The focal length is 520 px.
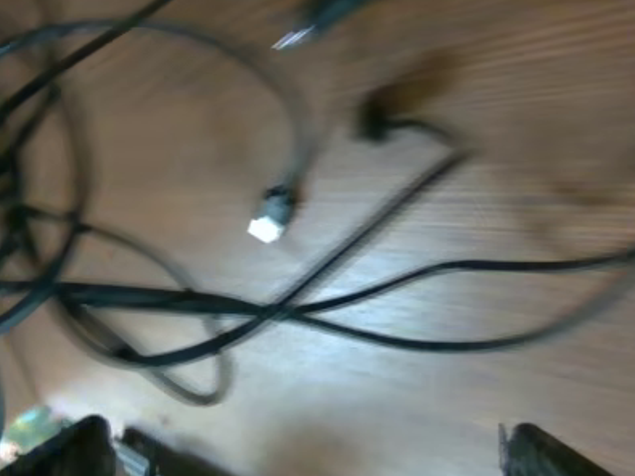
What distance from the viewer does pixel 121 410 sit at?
563mm

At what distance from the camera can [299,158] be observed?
23.0cm

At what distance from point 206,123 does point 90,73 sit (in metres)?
0.104

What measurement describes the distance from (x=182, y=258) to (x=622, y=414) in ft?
0.828

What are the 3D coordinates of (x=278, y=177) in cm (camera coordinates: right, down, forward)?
(-1.8, -2.8, 24.4)

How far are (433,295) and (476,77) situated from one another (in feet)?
0.288

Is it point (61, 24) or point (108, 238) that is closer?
point (61, 24)

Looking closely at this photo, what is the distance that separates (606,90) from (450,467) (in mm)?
186

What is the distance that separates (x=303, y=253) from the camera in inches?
10.04

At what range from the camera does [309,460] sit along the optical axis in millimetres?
338

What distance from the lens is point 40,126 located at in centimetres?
38.9

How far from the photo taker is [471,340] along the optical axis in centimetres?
21.0

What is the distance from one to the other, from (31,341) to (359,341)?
61.3 centimetres

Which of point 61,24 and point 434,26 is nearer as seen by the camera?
point 434,26

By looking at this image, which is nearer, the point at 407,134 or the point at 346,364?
the point at 407,134

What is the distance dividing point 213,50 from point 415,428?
20.4 cm

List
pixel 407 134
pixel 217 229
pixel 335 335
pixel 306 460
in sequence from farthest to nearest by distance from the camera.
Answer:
pixel 306 460 > pixel 217 229 > pixel 335 335 > pixel 407 134

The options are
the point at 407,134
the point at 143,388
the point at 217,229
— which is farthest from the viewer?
the point at 143,388

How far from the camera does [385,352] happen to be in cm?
24.6

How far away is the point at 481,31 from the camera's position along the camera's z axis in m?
0.159

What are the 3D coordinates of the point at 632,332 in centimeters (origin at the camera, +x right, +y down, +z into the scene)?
(10.1, 3.0, 16.6)

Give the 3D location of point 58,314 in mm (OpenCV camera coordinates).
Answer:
(-283, 84, 564)

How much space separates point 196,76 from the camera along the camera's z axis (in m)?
0.252
